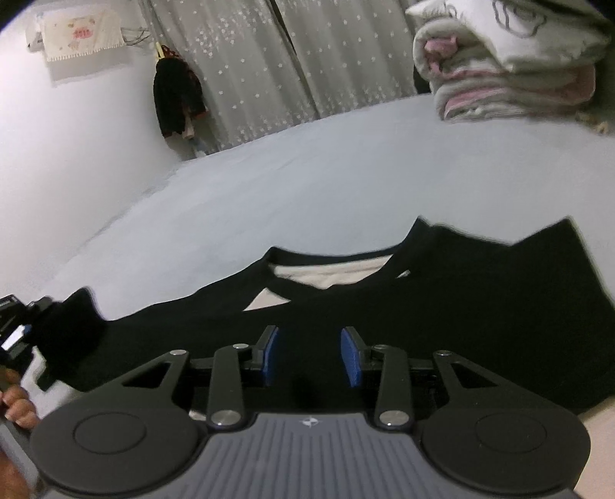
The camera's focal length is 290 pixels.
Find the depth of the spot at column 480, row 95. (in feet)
1.6

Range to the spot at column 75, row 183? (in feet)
4.8

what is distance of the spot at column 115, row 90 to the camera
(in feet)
5.5

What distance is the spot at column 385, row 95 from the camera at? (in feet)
6.1

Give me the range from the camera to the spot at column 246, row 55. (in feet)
6.1

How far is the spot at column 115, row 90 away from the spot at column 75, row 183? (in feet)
3.0

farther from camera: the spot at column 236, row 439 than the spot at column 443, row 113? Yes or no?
No

